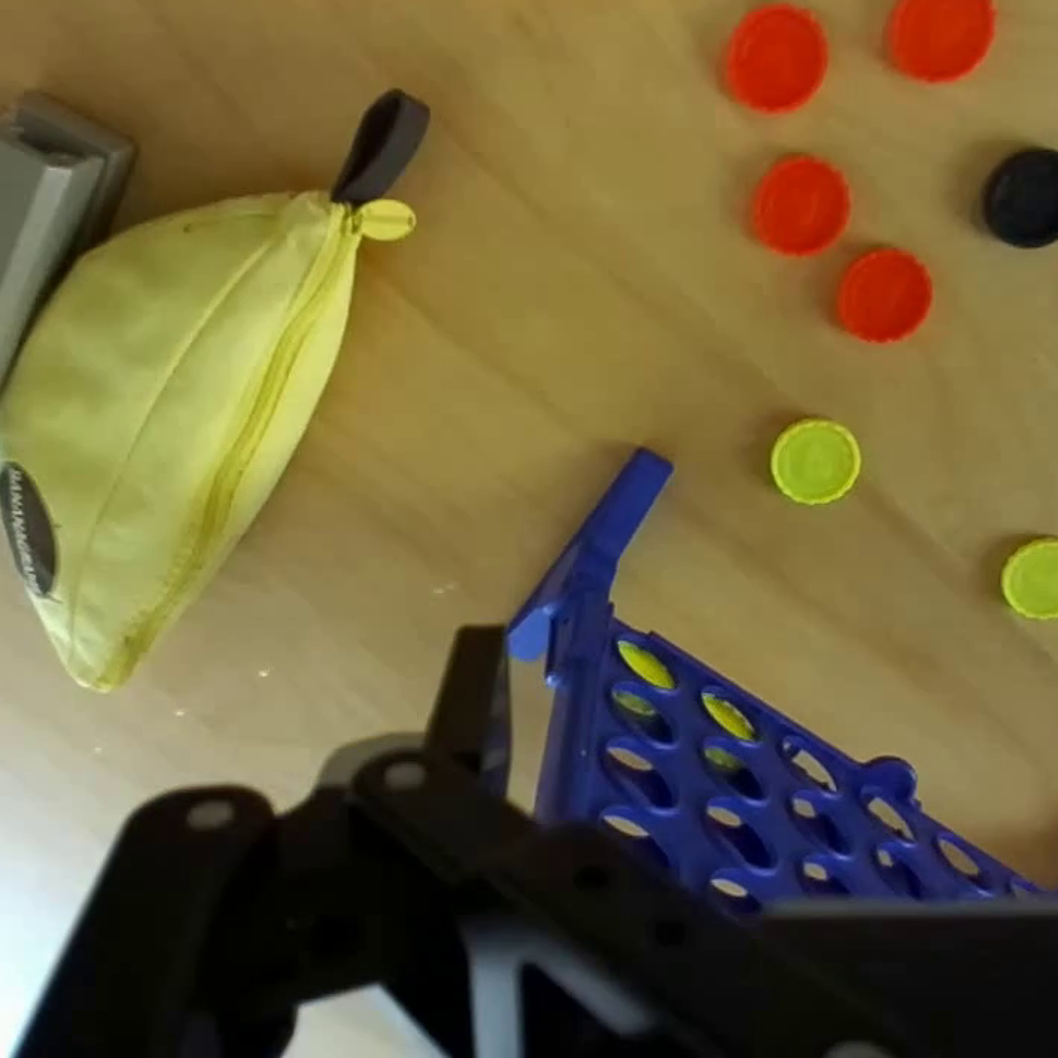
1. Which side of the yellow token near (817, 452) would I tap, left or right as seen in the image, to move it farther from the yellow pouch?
left
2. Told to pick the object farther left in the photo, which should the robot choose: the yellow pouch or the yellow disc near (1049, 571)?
the yellow pouch
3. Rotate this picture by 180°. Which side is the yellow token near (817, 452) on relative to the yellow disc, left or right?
right
